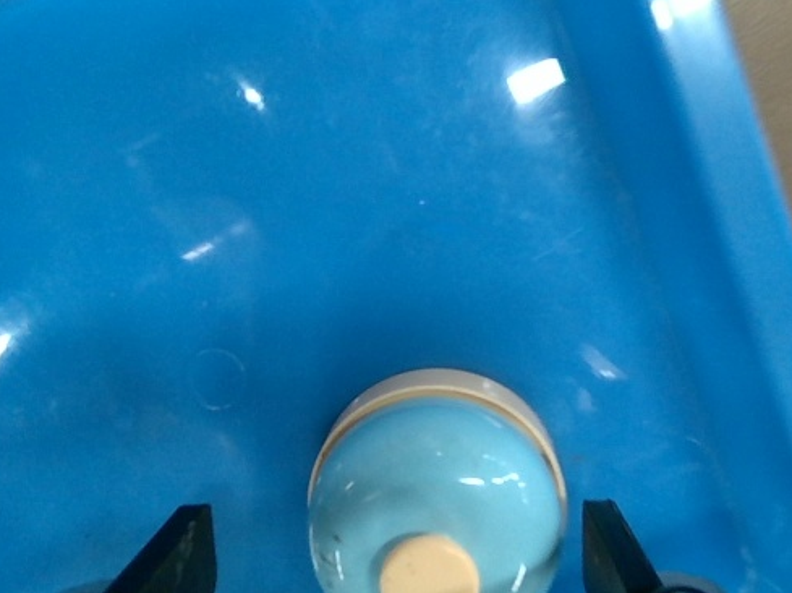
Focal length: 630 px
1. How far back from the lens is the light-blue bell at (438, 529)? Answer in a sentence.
The depth is 0.133 m.
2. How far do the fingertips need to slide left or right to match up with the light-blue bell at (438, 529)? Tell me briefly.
Around 0.010 m right.
